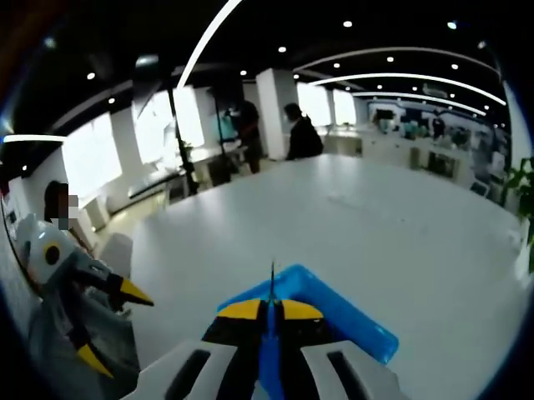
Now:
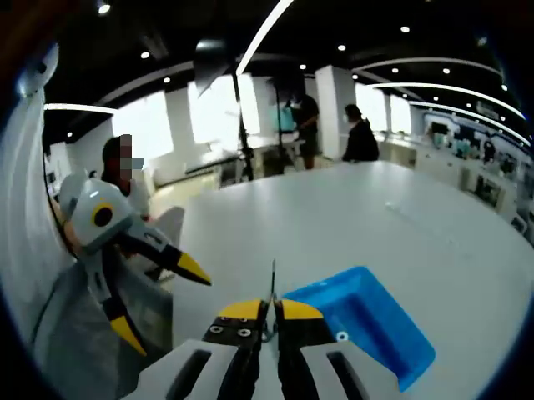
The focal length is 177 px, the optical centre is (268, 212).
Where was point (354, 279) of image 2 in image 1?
[292, 278]
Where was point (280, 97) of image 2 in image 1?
[219, 106]
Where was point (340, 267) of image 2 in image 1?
[281, 268]
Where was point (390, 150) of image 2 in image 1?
[336, 142]
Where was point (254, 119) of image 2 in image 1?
[198, 131]
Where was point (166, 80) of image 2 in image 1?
[111, 100]
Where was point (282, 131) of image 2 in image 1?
[223, 140]
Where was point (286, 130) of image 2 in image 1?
[228, 138]
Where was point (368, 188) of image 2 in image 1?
[309, 184]
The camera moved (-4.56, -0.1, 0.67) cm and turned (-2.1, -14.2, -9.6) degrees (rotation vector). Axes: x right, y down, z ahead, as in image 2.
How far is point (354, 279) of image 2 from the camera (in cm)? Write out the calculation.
In image 1: (292, 278)
Lens distortion: too large to triangulate
Depth: about 21.0 cm
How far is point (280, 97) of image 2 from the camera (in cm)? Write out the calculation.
In image 1: (219, 106)
Lens distortion: too large to triangulate
Depth: about 157.4 cm
